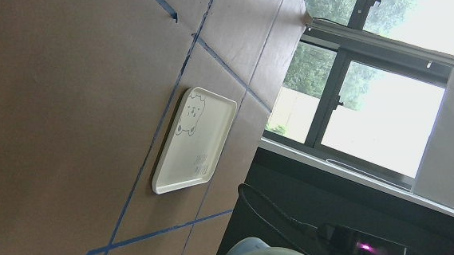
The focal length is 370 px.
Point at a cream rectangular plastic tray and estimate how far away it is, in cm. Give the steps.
Position in the image: (206, 113)
Opposite edges: (178, 188), (213, 93)
Size in pixels = √((213 - 178)² + (188 - 93)²) = 101 px
Real size ≈ 22.3 cm
Distance from the camera = focal length · real size / size in pixels = 370 · 22.3 / 101 = 81.7 cm
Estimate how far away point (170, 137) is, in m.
0.70
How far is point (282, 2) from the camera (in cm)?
109.6
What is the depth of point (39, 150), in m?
0.42
